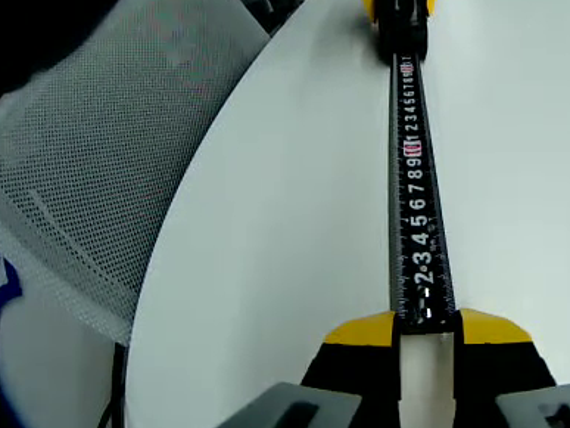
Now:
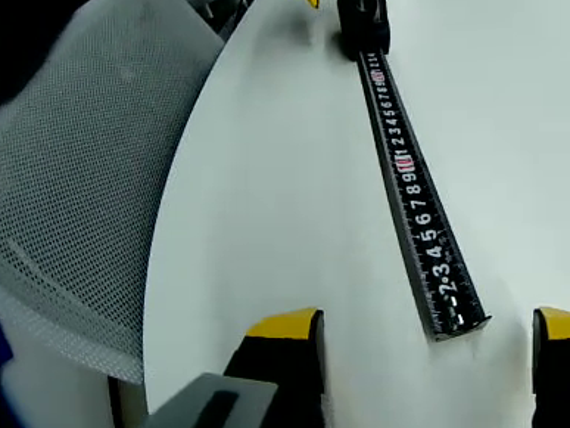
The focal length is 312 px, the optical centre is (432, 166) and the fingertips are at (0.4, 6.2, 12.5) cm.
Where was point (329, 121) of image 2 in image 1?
[354, 123]
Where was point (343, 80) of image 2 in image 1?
[376, 82]
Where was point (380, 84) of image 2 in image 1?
[407, 76]
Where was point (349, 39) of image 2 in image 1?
[388, 43]
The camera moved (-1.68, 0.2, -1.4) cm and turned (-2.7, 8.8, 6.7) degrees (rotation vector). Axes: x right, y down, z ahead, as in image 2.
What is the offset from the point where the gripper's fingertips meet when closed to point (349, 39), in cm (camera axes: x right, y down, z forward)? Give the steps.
Match in image 1: (388, 43)
Lens distortion: too large to triangulate
Depth ≈ 27.8 cm
Right of the camera ≈ -8.0 cm
Down from the camera ≈ -12.3 cm
Offset = (right, down, depth) - fingertips = (-8.0, -12.3, 27.8) - (0.4, 6.2, 12.5) = (-8.4, -18.5, 15.3) cm
Between the fingers? no
